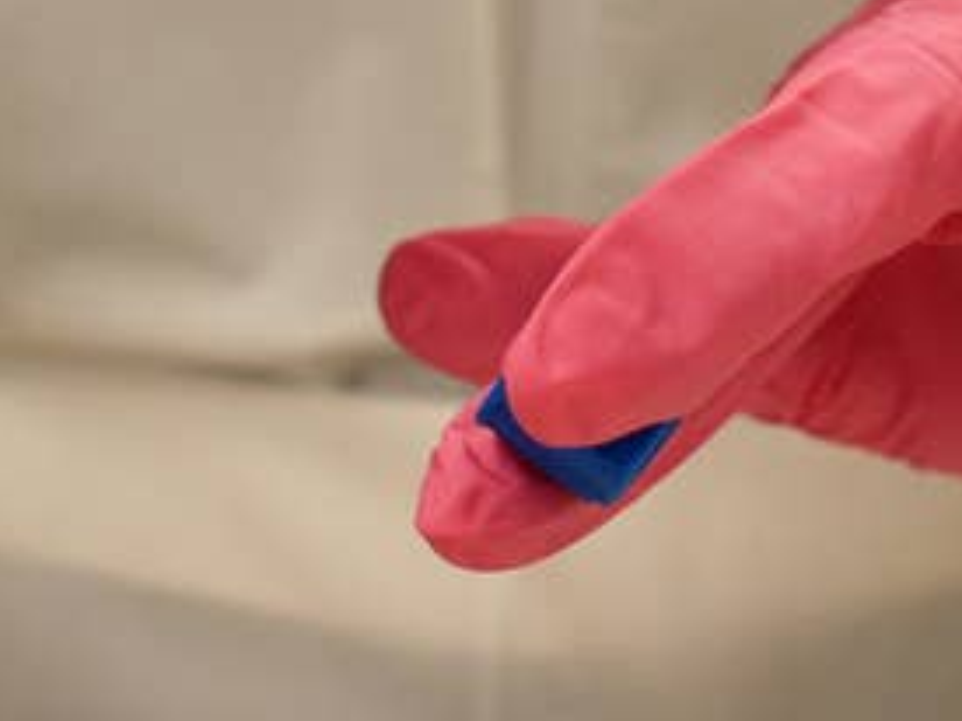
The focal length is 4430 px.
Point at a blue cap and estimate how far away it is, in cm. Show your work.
Position in the image: (585, 460)
Endpoints: (474, 411), (641, 470)
Apparent size = sqrt((641 - 474)**2 + (470 - 411)**2) = 177 px
Real size ~ 1.9 cm
Distance = focal length * real size / apparent size = 4430 * 1.9 / 177 = 47.6 cm
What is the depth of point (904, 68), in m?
0.506
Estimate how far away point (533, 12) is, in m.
0.655
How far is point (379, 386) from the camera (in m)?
0.654
